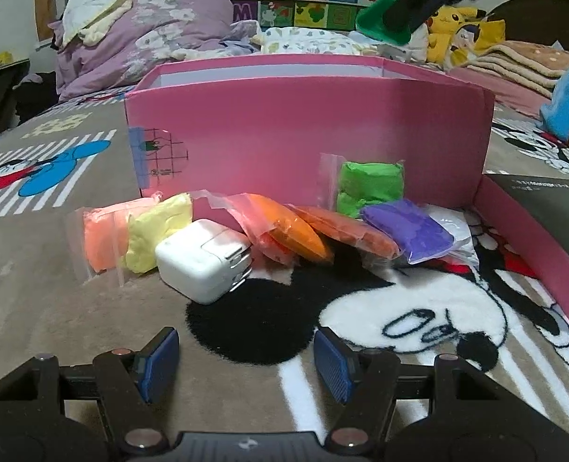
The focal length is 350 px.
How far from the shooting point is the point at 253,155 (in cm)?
21.9

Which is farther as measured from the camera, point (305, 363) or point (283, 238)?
point (283, 238)

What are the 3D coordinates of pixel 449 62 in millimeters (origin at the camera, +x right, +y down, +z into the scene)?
(806, -810, 1413)

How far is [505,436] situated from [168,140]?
213 mm

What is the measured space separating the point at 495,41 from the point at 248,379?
1657 millimetres

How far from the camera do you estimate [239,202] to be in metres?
0.20

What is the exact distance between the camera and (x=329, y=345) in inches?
4.81

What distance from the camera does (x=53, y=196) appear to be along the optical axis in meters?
0.30

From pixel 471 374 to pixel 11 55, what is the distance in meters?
2.09

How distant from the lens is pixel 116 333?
16.1 cm

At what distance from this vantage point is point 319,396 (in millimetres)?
140

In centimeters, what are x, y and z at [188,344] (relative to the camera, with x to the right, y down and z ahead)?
(-4.6, 5.5, 16.0)

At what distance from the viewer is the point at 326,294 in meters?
0.20

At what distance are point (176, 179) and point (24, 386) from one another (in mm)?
167

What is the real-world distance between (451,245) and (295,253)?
0.10 meters

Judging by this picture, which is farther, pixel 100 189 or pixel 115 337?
pixel 100 189

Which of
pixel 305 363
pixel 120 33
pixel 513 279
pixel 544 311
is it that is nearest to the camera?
pixel 305 363

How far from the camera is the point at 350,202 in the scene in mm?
241

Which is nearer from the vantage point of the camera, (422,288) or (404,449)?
(404,449)

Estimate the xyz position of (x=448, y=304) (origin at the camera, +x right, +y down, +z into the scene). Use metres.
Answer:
(0.098, 0.042, 0.188)

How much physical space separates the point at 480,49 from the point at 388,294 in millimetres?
1570

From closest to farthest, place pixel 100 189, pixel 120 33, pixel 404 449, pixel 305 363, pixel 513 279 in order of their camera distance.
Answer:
pixel 404 449 → pixel 305 363 → pixel 513 279 → pixel 100 189 → pixel 120 33

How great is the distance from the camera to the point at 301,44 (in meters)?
0.89
